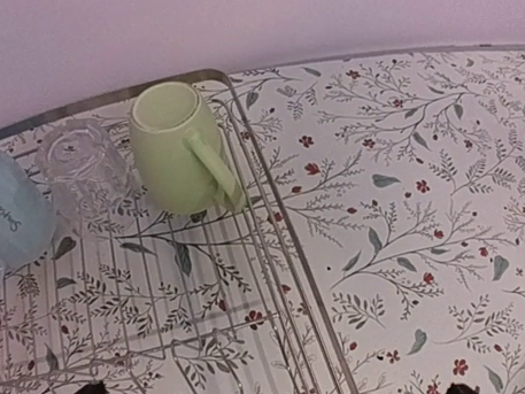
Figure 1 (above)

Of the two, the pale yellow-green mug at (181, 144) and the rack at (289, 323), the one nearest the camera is the pale yellow-green mug.
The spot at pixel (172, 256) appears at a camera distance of 36.7 cm.
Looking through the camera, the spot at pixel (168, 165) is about 30.1 cm away.
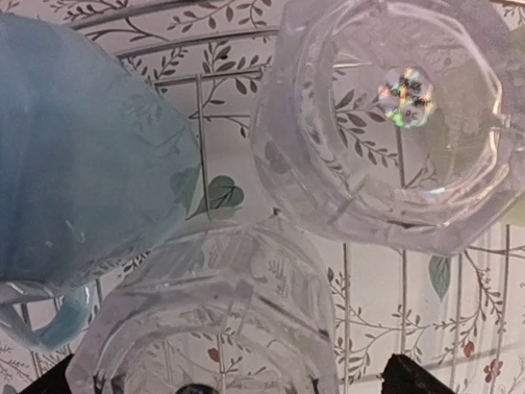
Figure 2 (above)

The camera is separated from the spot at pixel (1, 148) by 4.7 cm.
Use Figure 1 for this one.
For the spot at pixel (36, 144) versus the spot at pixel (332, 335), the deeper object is the spot at pixel (36, 144).
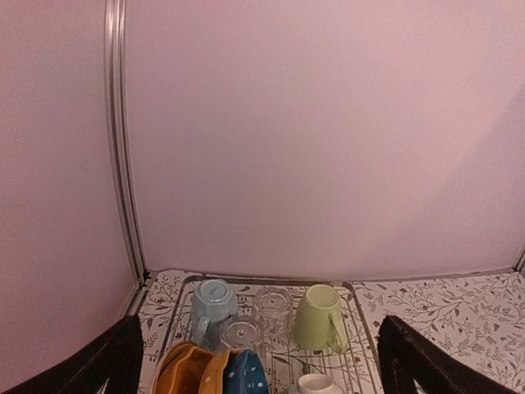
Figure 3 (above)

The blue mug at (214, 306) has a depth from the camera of 39.4 cm.
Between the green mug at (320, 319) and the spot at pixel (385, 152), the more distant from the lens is the spot at pixel (385, 152).
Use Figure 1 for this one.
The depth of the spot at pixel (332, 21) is 50.2 cm.
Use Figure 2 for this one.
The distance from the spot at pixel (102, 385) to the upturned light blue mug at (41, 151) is 5.6 cm.
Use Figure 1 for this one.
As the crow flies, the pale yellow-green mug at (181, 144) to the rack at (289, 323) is 17.9 cm.
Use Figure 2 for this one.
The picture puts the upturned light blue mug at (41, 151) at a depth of 5.3 cm.
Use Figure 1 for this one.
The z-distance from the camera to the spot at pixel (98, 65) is 45.0 cm.
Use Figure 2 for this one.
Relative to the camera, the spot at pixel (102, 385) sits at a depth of 7.0 cm.
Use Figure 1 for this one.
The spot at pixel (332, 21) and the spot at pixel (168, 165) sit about 34.3 cm from each other.
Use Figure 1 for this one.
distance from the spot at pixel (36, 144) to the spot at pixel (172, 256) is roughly 25.3 cm
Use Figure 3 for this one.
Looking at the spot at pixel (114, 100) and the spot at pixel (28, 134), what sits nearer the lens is the spot at pixel (28, 134).
